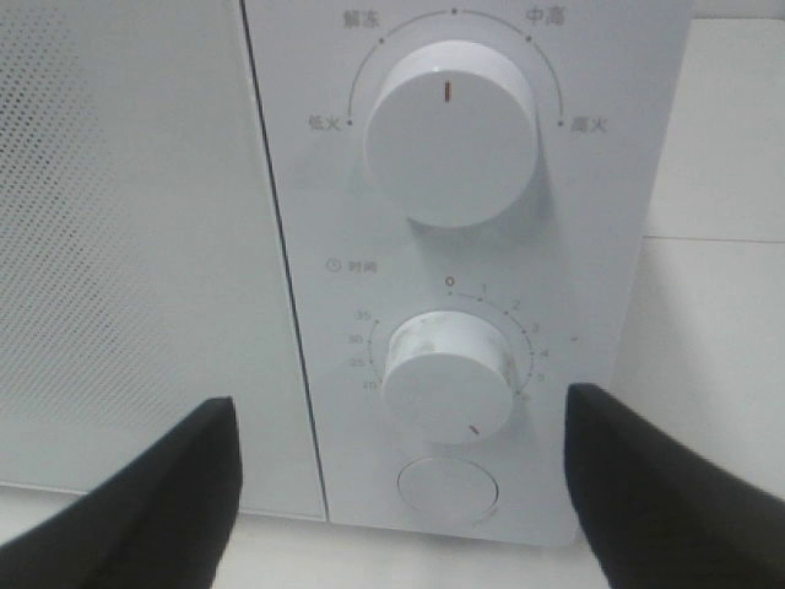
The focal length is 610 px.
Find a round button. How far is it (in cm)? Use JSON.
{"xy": [450, 487], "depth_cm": 22.1}
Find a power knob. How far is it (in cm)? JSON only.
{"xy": [451, 133], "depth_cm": 12.6}
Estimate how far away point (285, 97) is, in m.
0.145
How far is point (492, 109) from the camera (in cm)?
12.2
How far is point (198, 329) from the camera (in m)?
0.195
